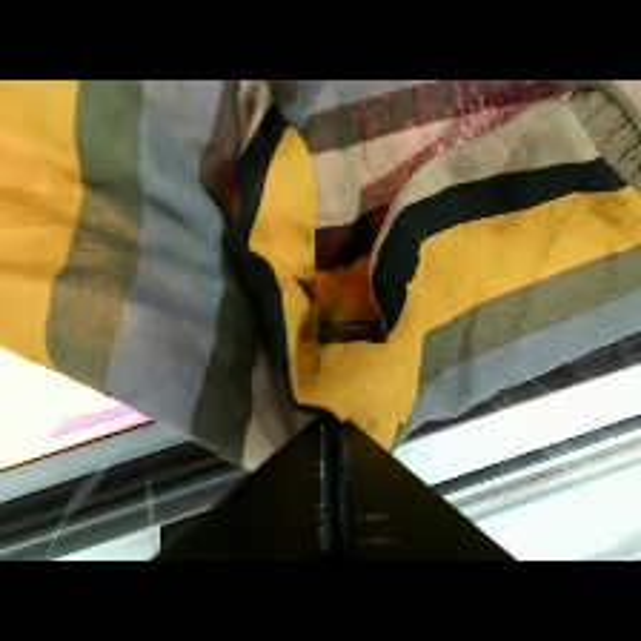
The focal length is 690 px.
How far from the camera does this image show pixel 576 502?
0.30 meters

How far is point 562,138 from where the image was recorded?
0.821ft

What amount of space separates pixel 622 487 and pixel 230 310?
0.20 metres

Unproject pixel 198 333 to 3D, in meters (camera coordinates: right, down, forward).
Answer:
(-0.035, 0.000, 0.230)

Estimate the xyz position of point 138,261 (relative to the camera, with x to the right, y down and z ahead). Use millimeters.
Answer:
(-53, -23, 224)

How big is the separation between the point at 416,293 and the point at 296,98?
0.260 ft

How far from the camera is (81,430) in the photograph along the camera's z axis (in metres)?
0.26

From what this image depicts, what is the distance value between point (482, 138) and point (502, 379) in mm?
91

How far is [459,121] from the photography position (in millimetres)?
245

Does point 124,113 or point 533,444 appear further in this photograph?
point 533,444

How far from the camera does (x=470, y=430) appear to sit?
0.29 m

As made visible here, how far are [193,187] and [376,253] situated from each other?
0.07 meters

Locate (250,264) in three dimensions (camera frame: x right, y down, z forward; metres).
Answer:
(-0.018, -0.023, 0.231)

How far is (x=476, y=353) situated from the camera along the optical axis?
0.849 feet

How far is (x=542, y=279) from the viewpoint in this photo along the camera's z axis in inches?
10.10

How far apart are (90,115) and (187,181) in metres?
0.04

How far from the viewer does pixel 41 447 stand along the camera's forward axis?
0.26 m

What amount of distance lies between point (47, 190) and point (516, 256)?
0.17m

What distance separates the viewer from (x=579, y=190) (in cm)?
25.5
